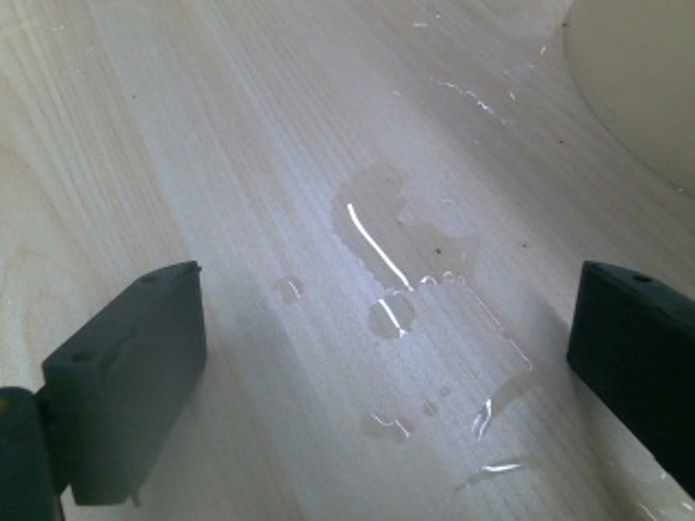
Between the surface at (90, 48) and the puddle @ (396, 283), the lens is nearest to the puddle @ (396, 283).
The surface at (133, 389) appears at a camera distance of 0.065 metres.
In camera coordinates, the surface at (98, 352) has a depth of 0.060 metres.
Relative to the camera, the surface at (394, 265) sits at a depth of 0.114 metres.
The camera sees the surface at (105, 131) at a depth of 0.135 metres.
